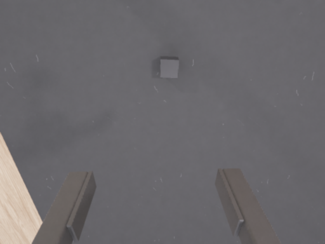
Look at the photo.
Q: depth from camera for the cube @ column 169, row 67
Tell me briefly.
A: Depth: 12.1 inches.
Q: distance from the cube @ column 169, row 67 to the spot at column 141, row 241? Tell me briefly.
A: Roughly 22.9 inches.
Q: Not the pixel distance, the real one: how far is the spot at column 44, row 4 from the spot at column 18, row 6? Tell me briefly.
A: My estimate is 1.7 inches.
